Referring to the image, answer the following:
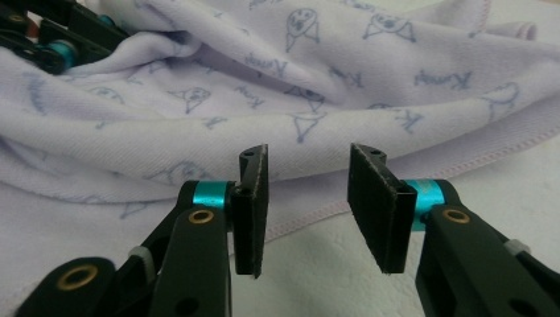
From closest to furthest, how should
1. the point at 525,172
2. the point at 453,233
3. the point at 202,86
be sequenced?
1. the point at 453,233
2. the point at 525,172
3. the point at 202,86

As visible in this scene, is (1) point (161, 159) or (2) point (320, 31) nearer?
(1) point (161, 159)

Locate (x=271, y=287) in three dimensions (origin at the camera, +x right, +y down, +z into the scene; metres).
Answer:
(-0.003, 0.053, 0.118)

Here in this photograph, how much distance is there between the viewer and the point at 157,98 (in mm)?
176

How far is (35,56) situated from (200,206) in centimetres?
16.2

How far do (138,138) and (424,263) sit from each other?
113 mm

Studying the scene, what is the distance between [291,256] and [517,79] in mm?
133

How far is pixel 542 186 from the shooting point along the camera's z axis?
0.144 meters

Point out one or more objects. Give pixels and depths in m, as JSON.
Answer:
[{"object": "cloth", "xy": [317, 215], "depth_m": 0.137}]

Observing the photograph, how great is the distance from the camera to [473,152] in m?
0.146

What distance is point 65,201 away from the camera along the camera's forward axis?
0.146 m

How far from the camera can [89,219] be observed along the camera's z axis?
13.9cm

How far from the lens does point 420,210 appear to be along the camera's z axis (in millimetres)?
75

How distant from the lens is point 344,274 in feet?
0.393

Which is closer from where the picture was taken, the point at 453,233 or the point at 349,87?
the point at 453,233

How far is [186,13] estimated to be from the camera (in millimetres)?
173

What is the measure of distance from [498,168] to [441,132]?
5.6 cm

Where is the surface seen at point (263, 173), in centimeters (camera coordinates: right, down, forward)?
(-0.5, 0.5, 8.8)
